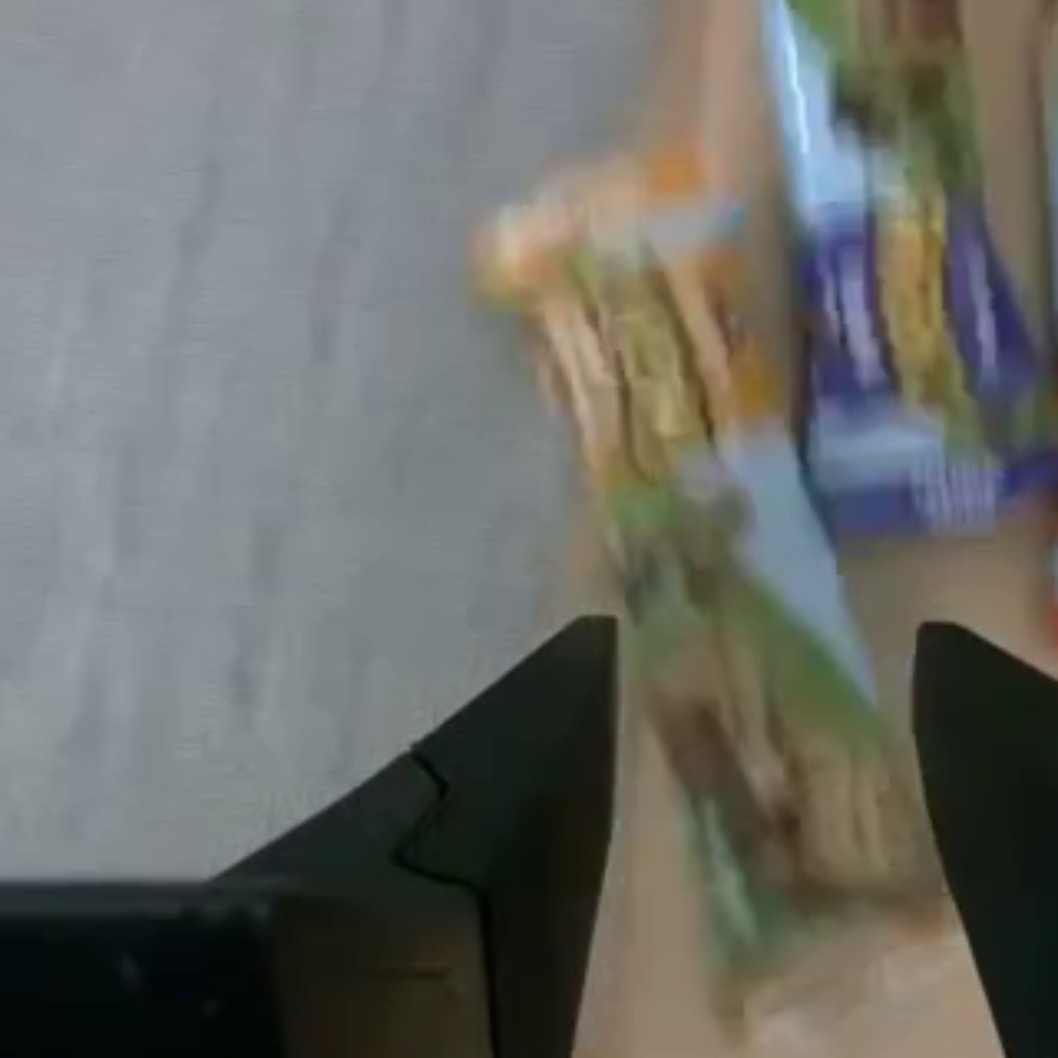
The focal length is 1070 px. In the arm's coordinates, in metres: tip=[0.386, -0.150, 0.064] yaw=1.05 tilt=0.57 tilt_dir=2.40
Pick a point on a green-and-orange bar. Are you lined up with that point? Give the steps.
Green-and-orange bar: pixel (695, 550)
Where the gripper would land: (703, 693)
Error right in the picture ~ -0.001 m
Error up in the picture ~ 0.022 m
Picture right, in the arm's axes = (cos(yaw), sin(yaw)) = (cos(1.05), sin(1.05)) = (0.498, 0.867)
Picture up, in the arm's axes = (-sin(yaw), cos(yaw)) = (-0.867, 0.498)
Move = error right * picture right + error up * picture up = -0.001 * (0.498, 0.867) + 0.022 * (-0.867, 0.498) = (-0.020, 0.010) m
New position = tip + move = (0.386, -0.150) + (-0.020, 0.010) = (0.366, -0.140) m
Length of the move = sqrt((-0.020)**2 + 0.010**2) = 0.022 m
Lined up (within 0.02 m)? 0.022 >= 0.02, so no
